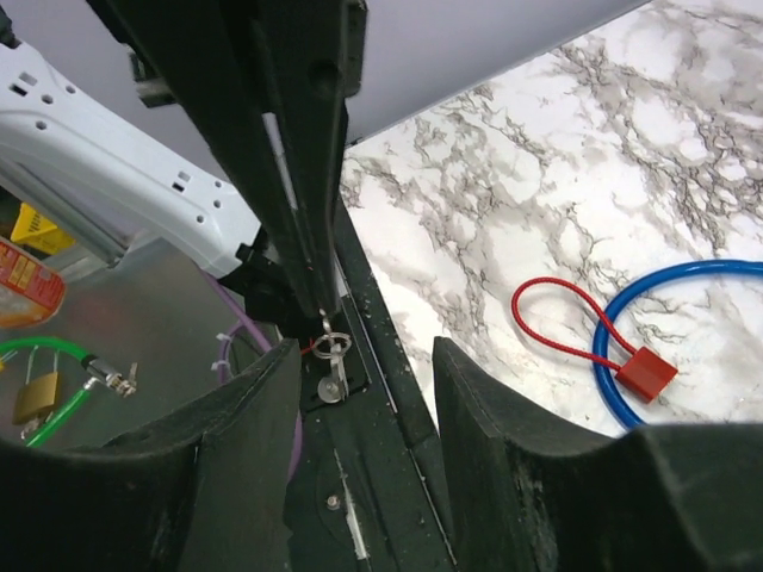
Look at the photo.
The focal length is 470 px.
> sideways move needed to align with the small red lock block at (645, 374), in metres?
right 0.207 metres
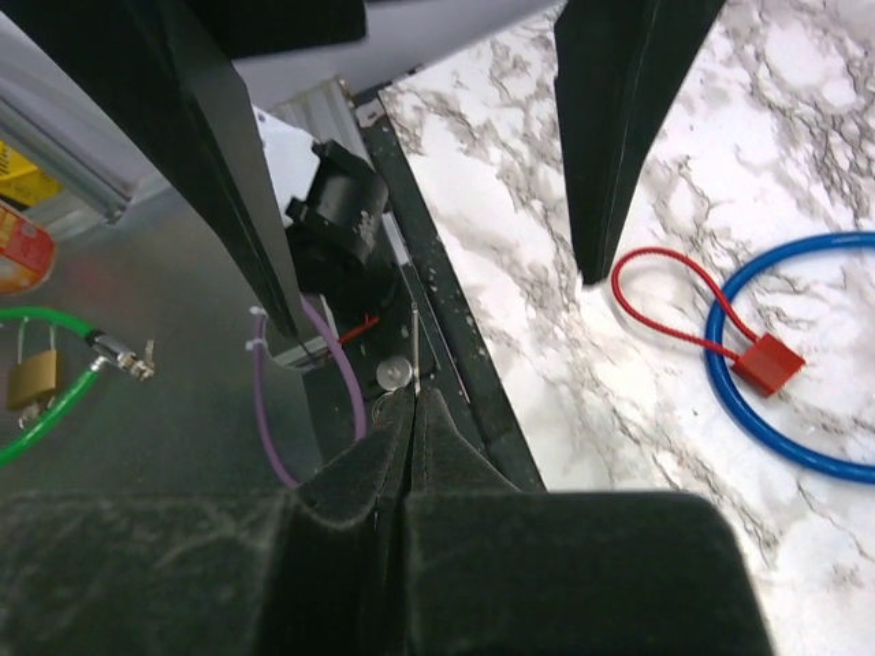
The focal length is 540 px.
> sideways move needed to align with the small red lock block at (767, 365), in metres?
right 0.222 metres
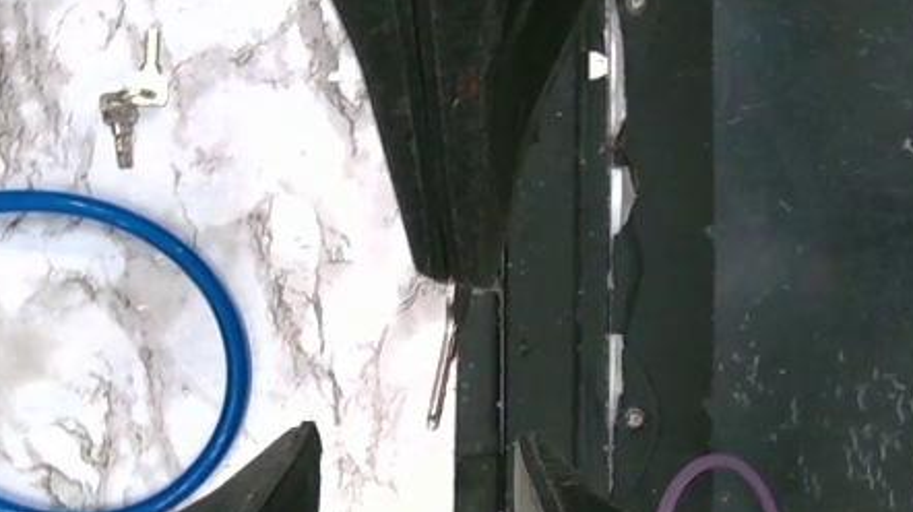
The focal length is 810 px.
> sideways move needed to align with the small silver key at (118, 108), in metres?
left 0.175 metres
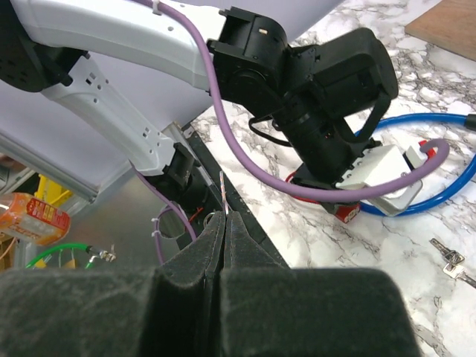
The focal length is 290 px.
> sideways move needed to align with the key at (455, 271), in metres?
right 0.270 metres
